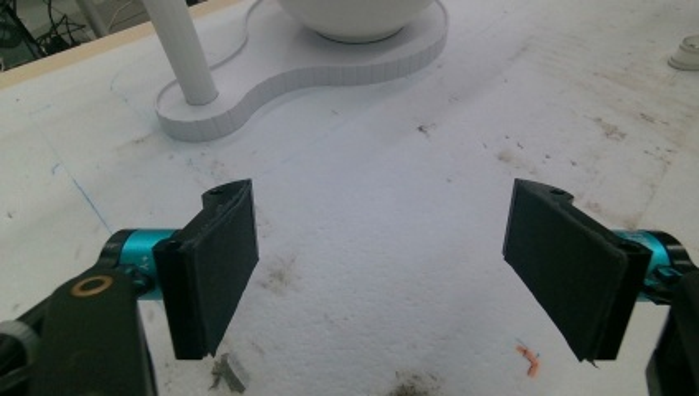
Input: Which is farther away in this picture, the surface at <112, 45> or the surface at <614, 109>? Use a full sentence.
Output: Of the surface at <112, 45> and the surface at <614, 109>, the one sitting further away is the surface at <112, 45>.
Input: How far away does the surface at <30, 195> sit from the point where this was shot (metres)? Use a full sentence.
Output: The distance between the lens and the surface at <30, 195> is 0.195 m.
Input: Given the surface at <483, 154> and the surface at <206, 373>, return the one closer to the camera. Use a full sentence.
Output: Out of the surface at <483, 154> and the surface at <206, 373>, closest to the camera is the surface at <206, 373>.
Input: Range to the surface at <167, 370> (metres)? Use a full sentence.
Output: The photo places the surface at <167, 370> at a depth of 0.137 m.
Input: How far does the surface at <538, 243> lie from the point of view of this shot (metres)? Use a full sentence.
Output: The distance from the camera to the surface at <538, 243> is 0.092 m.
